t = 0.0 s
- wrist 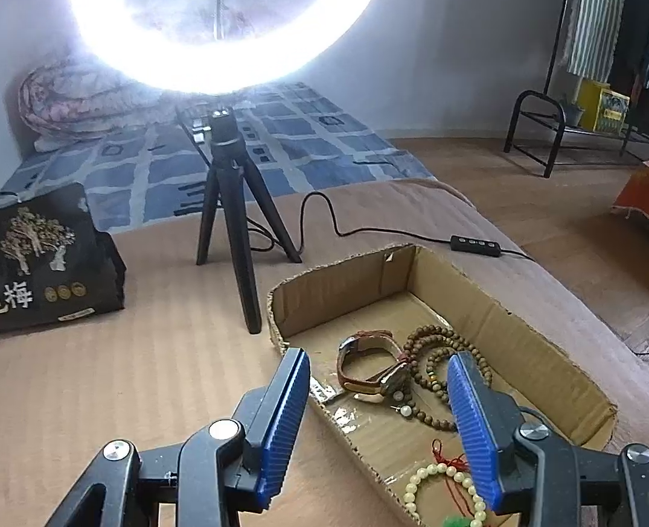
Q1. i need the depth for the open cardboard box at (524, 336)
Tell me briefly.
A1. About 0.273 metres.

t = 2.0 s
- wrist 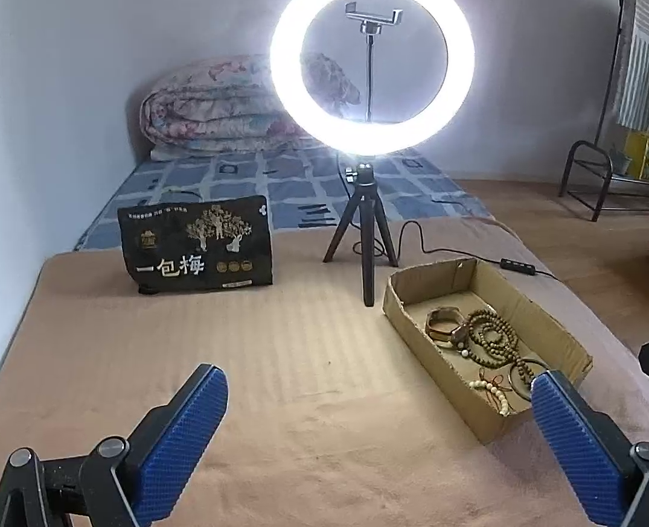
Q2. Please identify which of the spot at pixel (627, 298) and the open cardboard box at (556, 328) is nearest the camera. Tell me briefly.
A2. The open cardboard box at (556, 328).

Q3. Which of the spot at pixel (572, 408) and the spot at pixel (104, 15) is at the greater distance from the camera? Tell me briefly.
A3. It would be the spot at pixel (104, 15).

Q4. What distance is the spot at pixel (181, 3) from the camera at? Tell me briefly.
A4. Maybe 1.183 metres.

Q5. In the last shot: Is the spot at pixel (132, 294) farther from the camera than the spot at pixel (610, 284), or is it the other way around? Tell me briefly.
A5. The spot at pixel (610, 284), it's more distant.

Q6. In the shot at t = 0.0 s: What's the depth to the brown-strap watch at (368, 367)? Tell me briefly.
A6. Somewhere near 0.308 metres.

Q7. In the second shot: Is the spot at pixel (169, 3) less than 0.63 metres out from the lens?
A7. no

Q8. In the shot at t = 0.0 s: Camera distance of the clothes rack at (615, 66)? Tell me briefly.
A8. Roughly 1.509 metres from the viewpoint.

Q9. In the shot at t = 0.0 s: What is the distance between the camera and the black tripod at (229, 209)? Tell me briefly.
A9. Around 0.326 metres.

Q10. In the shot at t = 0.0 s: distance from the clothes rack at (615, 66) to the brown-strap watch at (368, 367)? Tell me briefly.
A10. 2.465 metres

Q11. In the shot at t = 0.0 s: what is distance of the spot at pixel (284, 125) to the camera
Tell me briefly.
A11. It's 0.920 metres away.

